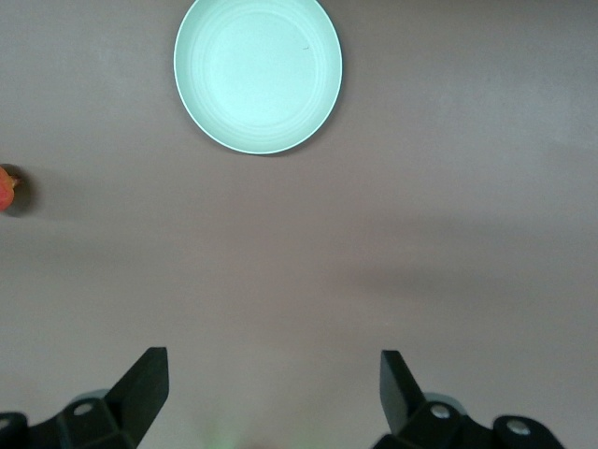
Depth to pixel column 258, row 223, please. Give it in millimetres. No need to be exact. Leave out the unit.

557

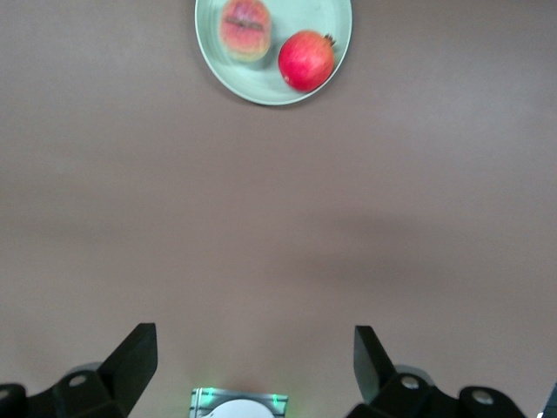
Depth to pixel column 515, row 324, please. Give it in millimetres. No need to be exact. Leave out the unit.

656

